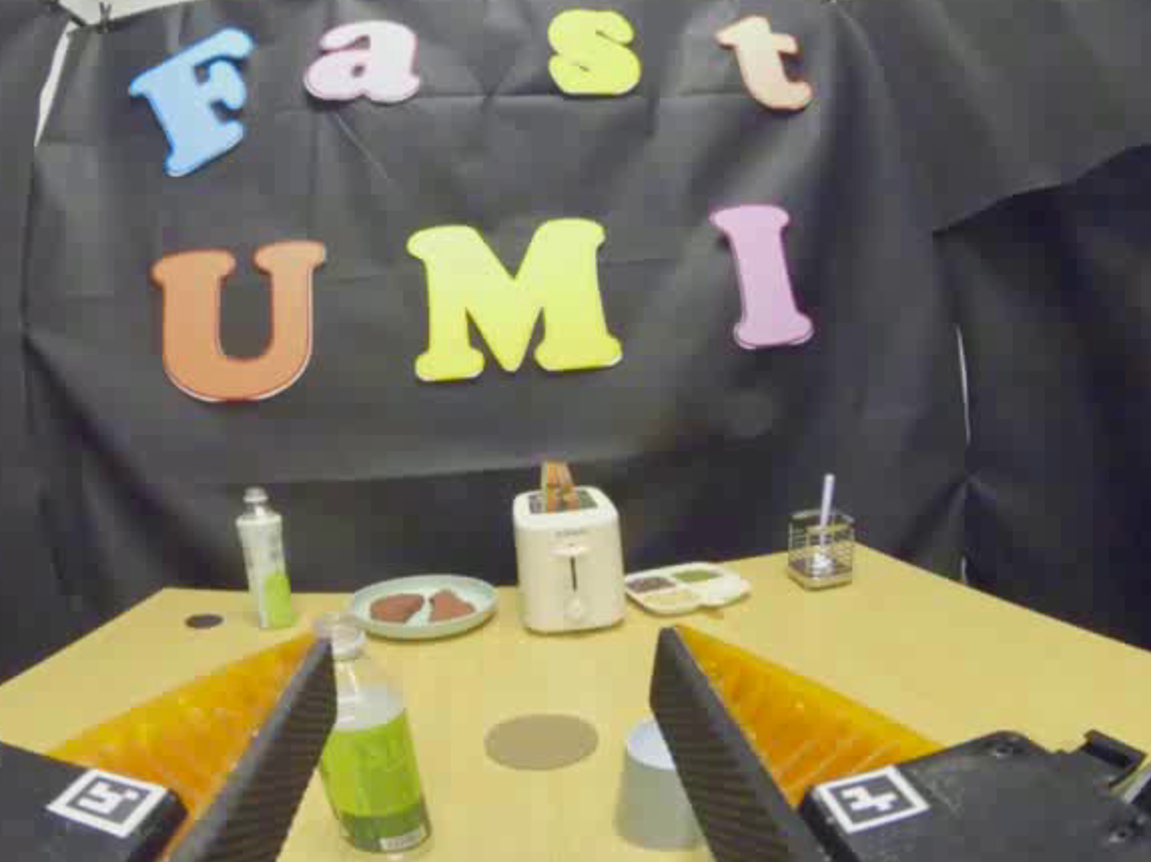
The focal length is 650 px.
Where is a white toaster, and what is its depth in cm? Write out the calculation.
Location: (568, 558)
Endpoints: (518, 564), (620, 556)
Span in pixels = √((620 − 518)² + (564 − 556)²) = 102 px
Physical span ≈ 12.1 cm
Distance from the camera = focal length × physical span ÷ span in pixels = 650 × 12.1 ÷ 102 = 77.1 cm
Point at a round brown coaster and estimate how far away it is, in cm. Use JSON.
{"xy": [540, 742], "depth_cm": 46.2}
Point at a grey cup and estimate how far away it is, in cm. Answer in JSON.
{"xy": [662, 788], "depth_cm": 29.1}
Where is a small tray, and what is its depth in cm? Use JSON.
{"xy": [686, 586], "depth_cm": 80.6}
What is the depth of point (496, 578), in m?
1.01
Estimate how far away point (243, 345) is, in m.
1.04
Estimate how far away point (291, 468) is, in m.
1.01
